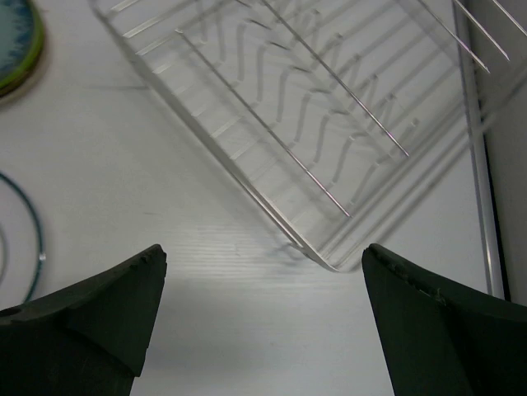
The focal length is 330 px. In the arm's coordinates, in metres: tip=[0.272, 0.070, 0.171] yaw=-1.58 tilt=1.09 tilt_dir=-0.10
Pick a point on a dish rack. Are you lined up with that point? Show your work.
Dish rack: at (330, 105)
Spot straight below the gripper: (234, 266)
Offset right in the picture ≈ 0.113 m
Offset up in the picture ≈ 0.190 m
Picture right, in the arm's axes = (cos(yaw), sin(yaw)) = (cos(-1.58), sin(-1.58)) = (-0.009, -1.000)
Picture up, in the arm's axes = (-sin(yaw), cos(yaw)) = (1.000, -0.009)
Move = offset right × picture right + offset up × picture up = 0.113 × (-0.009, -1.000) + 0.190 × (1.000, -0.009) = (0.189, -0.115) m
Target = tip + move = (0.272, 0.070) + (0.189, -0.115) = (0.461, -0.045) m
Distance to move = √(0.189² + (-0.115)²) = 0.221 m
Lined up (within 0.02 m)? 0.221 ≥ 0.02, so no
